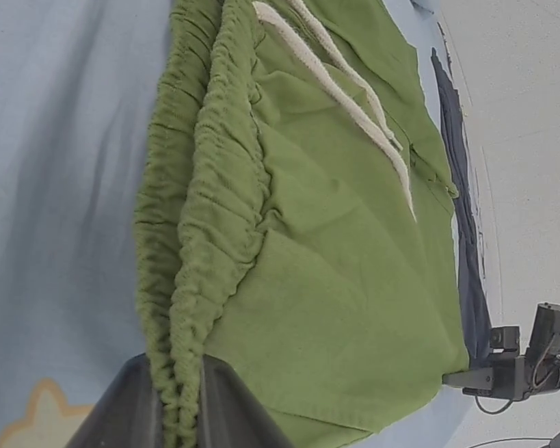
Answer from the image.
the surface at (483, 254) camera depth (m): 0.958
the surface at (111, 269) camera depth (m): 0.098
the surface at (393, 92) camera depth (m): 0.262
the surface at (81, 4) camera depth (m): 0.092
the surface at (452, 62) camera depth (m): 1.121
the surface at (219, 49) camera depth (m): 0.110
